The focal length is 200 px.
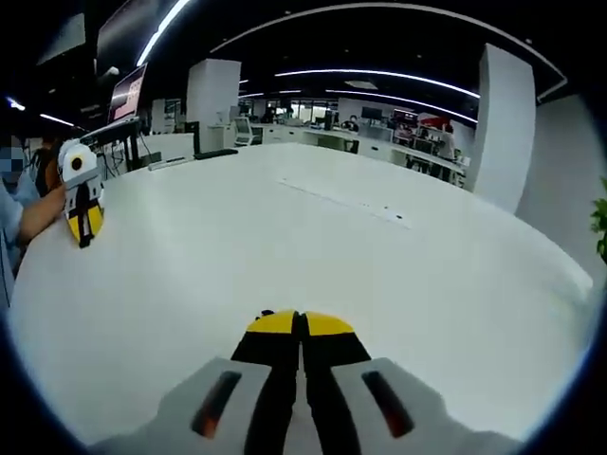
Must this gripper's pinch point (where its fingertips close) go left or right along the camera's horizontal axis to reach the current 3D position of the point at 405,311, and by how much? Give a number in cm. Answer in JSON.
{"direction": "right", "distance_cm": 7.2}

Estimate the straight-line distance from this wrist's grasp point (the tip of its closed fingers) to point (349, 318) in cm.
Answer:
2.5

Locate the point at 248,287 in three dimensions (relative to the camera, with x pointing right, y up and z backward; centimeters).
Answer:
(-4.4, -4.9, -14.9)

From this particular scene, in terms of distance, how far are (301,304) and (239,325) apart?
0.157 feet

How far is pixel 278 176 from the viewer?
1.342 feet

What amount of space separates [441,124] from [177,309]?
6130mm

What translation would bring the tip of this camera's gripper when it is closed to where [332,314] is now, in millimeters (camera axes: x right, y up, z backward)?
(10, -9, -6)

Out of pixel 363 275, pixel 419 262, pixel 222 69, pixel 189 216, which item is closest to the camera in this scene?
pixel 363 275

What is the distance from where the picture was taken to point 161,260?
0.159m

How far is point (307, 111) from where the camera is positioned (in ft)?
15.844

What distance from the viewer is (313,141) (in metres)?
2.593

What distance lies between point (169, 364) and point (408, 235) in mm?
287

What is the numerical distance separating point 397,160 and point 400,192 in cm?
194.5

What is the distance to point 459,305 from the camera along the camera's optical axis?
13.6 cm

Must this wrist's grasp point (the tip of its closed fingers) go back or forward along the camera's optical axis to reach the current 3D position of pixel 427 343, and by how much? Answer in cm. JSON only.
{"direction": "back", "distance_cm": 2.0}

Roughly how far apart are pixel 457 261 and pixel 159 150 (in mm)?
2209

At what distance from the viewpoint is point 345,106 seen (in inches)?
178.08

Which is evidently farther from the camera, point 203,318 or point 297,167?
point 297,167

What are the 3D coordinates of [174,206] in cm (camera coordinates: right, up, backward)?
(-19.8, 3.1, -25.9)

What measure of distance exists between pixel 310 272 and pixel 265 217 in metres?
0.110

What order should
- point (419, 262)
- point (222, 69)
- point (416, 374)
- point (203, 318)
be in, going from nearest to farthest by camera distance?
point (416, 374)
point (203, 318)
point (419, 262)
point (222, 69)

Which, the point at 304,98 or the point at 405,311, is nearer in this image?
the point at 405,311

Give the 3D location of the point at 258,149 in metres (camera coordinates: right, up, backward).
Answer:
(-0.177, 0.304, -0.733)

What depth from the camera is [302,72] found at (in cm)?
404.0

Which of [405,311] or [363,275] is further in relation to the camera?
[363,275]

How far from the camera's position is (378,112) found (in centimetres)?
421.4

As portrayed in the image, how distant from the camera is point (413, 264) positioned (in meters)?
0.190
